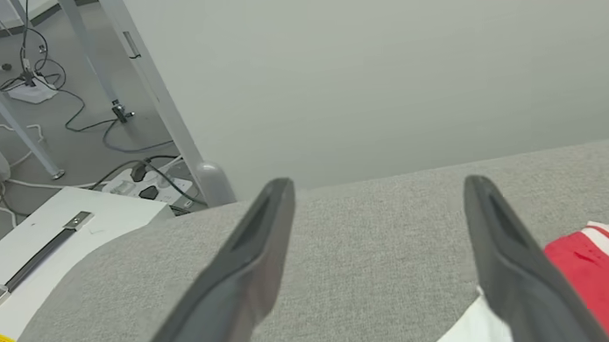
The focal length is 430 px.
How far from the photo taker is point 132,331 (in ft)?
0.964

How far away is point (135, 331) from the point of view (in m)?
0.291

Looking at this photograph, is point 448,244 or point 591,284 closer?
point 591,284

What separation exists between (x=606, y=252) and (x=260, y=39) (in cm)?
41.5

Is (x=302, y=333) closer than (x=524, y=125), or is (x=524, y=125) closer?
(x=302, y=333)

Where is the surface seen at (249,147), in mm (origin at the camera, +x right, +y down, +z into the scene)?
(-75, -34, 615)

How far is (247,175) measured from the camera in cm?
64.7

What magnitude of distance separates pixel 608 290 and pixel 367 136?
39.4 centimetres

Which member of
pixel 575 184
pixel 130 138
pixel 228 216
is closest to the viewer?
pixel 575 184

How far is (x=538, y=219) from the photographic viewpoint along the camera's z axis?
276 mm

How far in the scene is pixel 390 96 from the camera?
0.544 m

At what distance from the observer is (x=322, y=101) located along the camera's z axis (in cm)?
55.8

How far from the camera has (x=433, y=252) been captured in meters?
0.274

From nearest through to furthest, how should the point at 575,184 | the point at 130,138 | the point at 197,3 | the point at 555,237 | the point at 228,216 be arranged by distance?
1. the point at 555,237
2. the point at 575,184
3. the point at 228,216
4. the point at 197,3
5. the point at 130,138

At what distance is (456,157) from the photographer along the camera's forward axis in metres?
0.591

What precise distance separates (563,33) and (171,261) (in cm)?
48.7

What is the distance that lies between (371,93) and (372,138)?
0.071 metres

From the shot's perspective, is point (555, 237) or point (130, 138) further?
point (130, 138)

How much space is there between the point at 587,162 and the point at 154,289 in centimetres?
34.2

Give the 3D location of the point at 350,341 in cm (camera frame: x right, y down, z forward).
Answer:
(2.6, 9.5, 23.9)

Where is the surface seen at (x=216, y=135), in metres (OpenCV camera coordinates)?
(-0.117, -0.050, 0.606)

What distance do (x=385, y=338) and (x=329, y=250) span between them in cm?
8.1

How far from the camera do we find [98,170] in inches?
43.63
